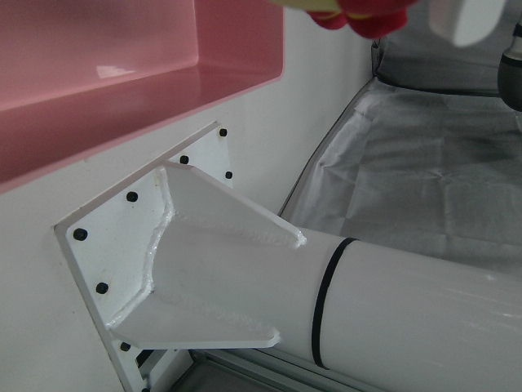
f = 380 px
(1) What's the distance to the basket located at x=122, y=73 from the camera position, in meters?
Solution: Maybe 0.328 m.
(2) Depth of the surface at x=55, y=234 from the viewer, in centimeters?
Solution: The depth is 30.2 cm.
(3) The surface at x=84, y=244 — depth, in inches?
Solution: Somewhere near 12.4 in.
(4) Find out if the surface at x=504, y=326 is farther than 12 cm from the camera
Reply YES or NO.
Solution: YES
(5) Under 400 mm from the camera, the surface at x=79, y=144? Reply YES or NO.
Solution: YES
